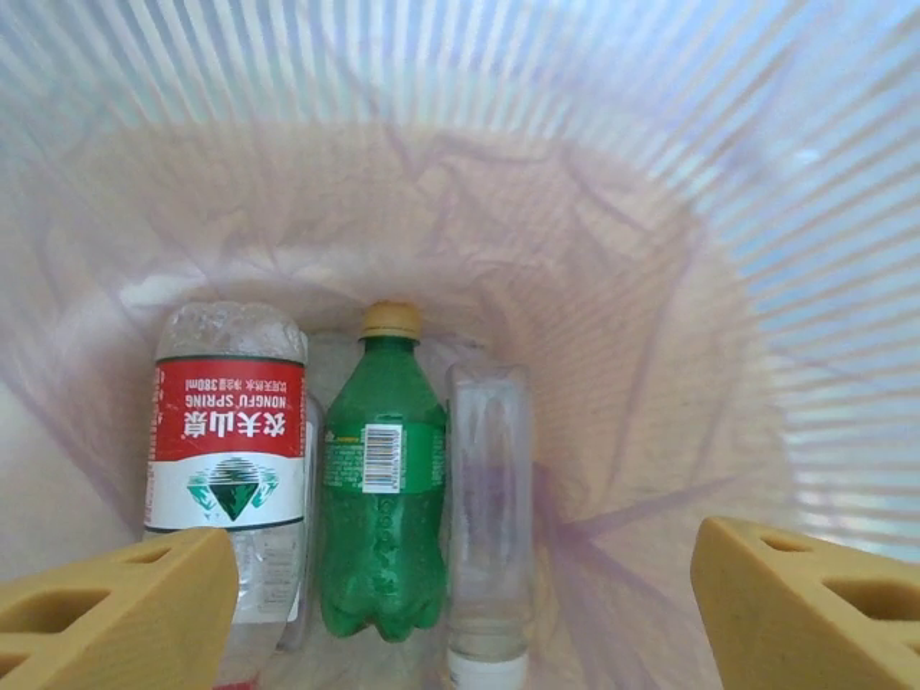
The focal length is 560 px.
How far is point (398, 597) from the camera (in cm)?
25.4
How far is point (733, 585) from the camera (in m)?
0.08
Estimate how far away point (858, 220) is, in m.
0.12
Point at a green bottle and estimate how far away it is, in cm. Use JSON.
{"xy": [381, 561], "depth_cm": 25.5}
